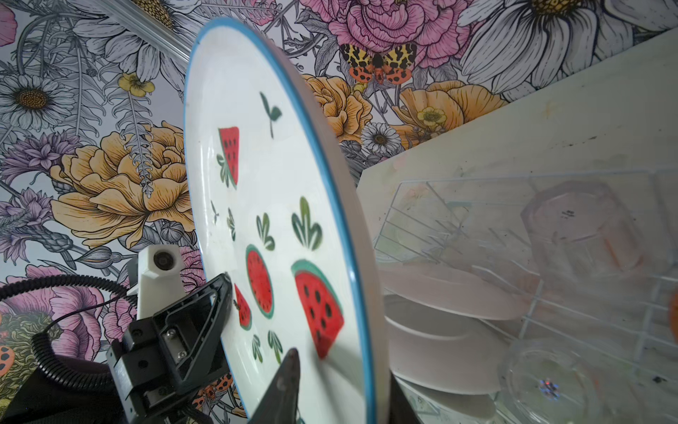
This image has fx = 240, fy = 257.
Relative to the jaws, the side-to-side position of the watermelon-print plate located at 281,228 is 21mm left.
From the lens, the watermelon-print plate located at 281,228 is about 104mm away.
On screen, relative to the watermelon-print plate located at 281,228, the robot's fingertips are lower.
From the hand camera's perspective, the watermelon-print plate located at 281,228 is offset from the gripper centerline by 39mm up.
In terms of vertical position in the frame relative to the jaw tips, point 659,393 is further down.
